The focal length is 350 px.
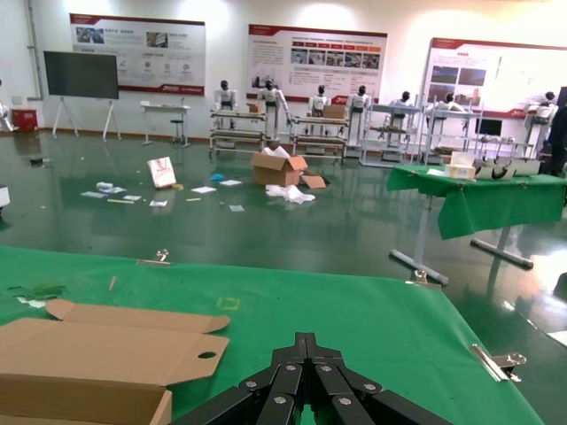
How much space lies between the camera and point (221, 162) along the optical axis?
17.172ft

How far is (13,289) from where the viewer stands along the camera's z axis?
1.975 feet

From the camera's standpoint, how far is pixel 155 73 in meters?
5.452

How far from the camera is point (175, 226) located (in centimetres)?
293.3

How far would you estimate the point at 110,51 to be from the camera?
5.368 meters

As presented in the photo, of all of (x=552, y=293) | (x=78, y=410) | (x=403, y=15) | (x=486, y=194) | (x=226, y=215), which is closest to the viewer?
(x=78, y=410)

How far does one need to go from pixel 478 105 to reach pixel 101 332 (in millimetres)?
6117

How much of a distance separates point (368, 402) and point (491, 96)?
6369 mm

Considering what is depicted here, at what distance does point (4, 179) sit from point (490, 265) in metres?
4.813

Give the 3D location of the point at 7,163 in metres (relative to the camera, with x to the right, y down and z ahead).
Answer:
(-3.491, -0.645, 4.310)

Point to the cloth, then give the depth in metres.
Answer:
(306, 305), 0.623 metres

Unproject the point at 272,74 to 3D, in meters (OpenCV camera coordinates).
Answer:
(-0.206, -2.227, 5.509)

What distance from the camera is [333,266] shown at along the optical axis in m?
2.511

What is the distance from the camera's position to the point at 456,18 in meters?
5.162

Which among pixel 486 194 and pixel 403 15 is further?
pixel 403 15

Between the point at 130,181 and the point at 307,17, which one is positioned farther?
the point at 307,17

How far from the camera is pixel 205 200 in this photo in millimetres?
3593

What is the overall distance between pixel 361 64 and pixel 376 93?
0.517 meters
